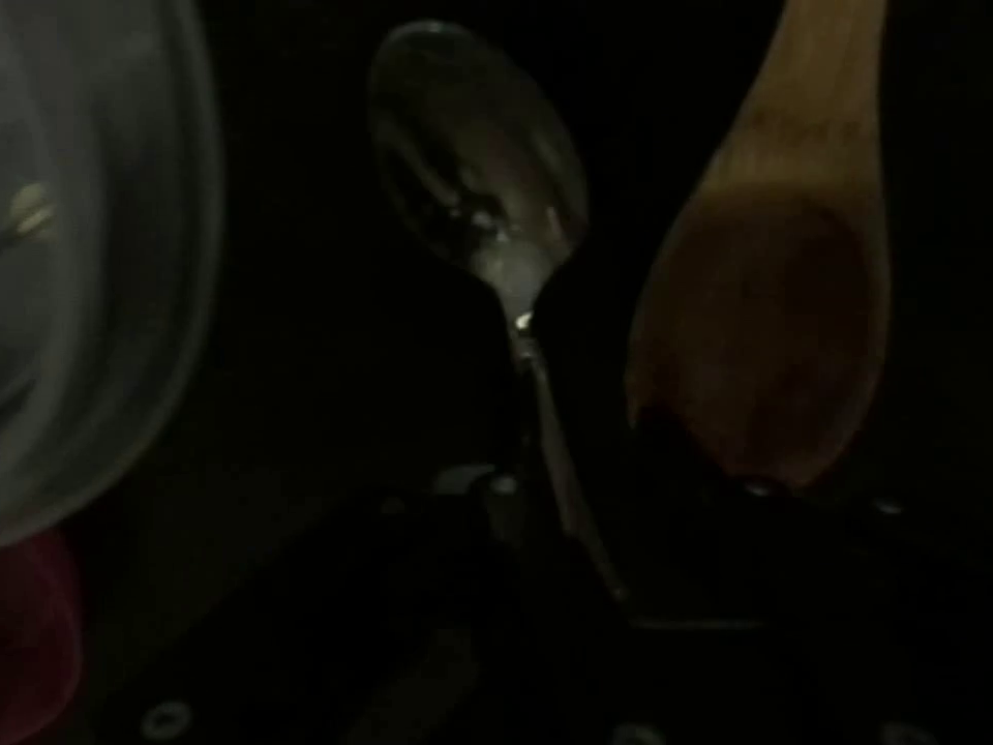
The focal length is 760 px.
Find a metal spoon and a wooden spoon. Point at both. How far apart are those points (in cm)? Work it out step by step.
Metal spoon: pixel (480, 146), depth ≈ 13.6 cm
Wooden spoon: pixel (758, 330), depth ≈ 13.9 cm
Gap in the image plane ≈ 6.1 cm
Depth gap = 13.9 − 13.6 = 0.3 cm
Distance = √(gap in the image plane² + depth gap²) = √(6.1² + 0.3²) = 6.1 cm
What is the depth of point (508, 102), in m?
0.13
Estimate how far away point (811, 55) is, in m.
0.12
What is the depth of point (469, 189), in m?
0.14
